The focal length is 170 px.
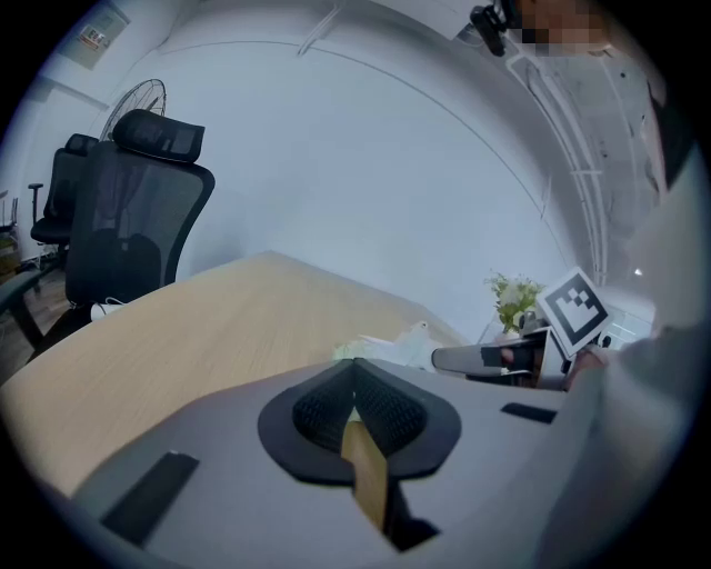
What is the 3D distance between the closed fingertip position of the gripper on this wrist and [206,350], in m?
0.190

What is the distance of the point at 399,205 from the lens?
35.49 inches

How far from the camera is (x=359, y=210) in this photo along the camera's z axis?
2.865 ft

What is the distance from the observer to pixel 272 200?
78.0 centimetres

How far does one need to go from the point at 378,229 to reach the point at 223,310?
0.841 metres

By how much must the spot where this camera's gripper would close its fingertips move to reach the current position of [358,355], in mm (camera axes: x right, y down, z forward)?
(-2, 42, 95)

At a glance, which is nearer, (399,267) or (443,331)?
(443,331)

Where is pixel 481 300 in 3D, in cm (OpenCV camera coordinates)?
(108.2, 16.5, 121.7)

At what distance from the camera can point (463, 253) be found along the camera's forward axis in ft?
3.493

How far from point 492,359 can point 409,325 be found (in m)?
0.480

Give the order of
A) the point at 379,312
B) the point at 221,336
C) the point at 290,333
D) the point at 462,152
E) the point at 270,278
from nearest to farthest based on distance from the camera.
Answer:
the point at 221,336 → the point at 290,333 → the point at 270,278 → the point at 379,312 → the point at 462,152

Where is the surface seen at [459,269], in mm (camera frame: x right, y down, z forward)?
(758, -84, 1088)

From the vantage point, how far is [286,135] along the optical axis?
69.3 cm

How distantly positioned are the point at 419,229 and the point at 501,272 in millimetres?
959

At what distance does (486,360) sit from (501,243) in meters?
1.550

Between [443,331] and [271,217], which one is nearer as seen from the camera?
[443,331]

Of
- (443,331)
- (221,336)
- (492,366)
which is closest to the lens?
(492,366)

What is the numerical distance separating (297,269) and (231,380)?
22.55 inches

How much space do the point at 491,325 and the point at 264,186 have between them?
6.660 feet

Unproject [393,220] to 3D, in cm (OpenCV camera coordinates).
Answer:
(22.9, -34.9, 91.9)

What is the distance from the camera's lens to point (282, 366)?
0.193 meters

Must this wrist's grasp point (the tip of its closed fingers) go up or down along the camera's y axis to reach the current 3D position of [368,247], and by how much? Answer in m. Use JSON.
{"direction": "up", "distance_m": 0.246}

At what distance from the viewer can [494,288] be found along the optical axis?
18.75 inches

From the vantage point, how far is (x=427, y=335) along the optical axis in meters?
0.198

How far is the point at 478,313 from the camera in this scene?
125.0cm

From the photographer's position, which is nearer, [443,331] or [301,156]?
[443,331]

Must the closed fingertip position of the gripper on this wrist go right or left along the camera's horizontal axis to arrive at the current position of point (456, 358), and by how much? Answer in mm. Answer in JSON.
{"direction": "right", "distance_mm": 92}
